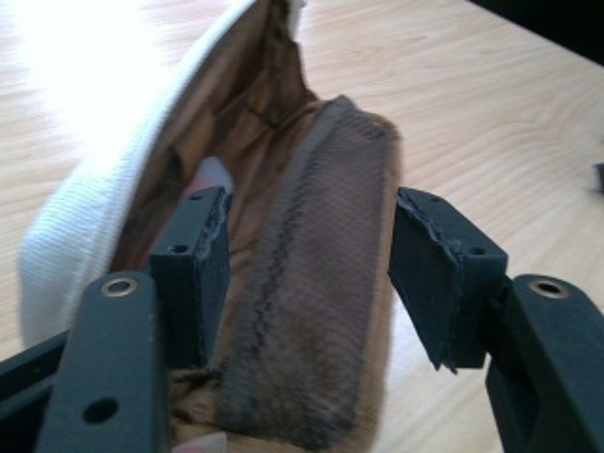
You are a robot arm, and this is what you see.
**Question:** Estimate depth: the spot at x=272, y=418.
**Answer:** About 127 mm.

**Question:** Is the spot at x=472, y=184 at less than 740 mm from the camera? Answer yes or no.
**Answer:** yes

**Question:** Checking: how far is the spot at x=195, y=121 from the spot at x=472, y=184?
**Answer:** Roughly 229 mm in a straight line.

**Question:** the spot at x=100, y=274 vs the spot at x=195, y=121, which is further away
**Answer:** Probably the spot at x=195, y=121.

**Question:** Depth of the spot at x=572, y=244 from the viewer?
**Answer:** 272 mm.

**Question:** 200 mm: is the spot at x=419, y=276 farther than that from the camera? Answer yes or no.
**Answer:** no

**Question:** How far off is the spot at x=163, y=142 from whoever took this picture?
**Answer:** Its depth is about 114 mm.

